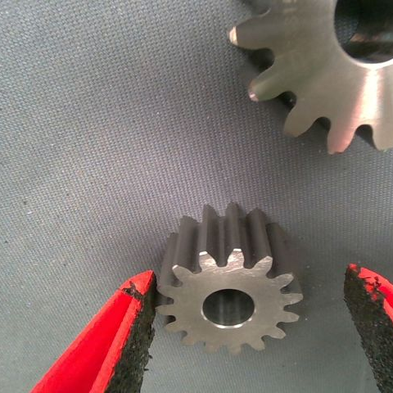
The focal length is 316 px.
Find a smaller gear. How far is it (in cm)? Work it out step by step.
Location: (231, 295)
Edges: (163, 265), (301, 295)
Size in the image = sqrt((301 - 163)^2 + (295 - 265)^2) = 141 px
Real size ≈ 3.9 cm
Distance from the camera = focal length * real size / size in the image = 316 * 3.9 / 141 = 8.7 cm
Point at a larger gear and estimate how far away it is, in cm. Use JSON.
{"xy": [350, 74], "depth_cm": 5.8}
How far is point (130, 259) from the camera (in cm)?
11.3
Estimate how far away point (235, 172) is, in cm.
9.9
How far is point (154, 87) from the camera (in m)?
0.086
